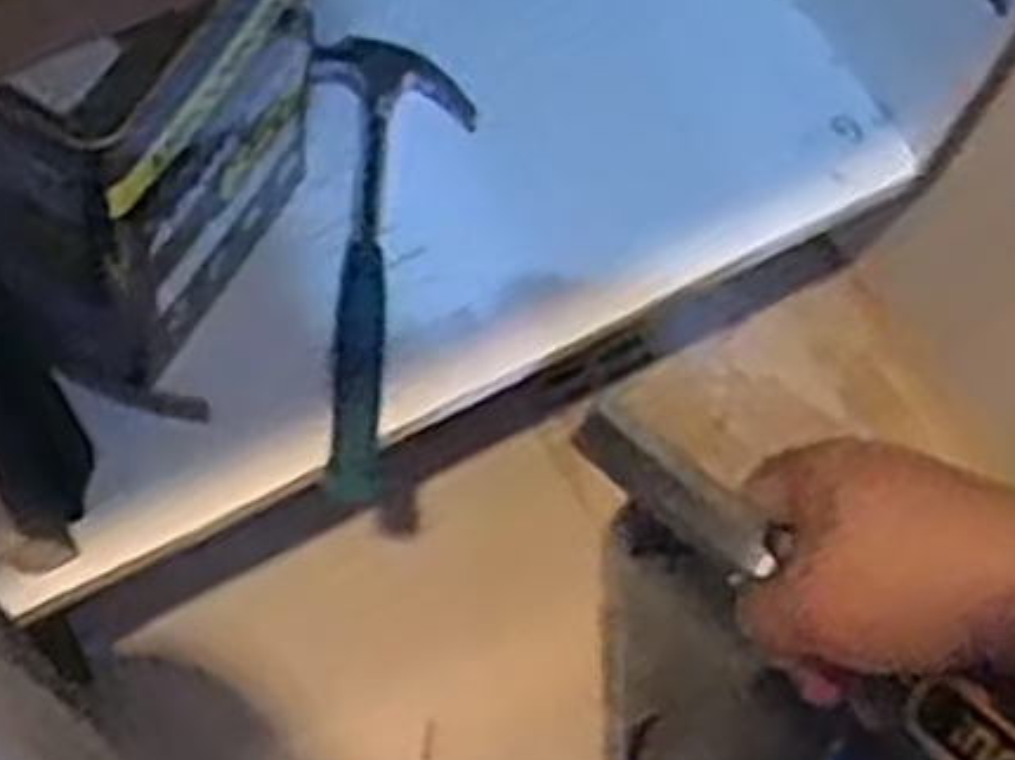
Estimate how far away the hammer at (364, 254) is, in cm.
86.3
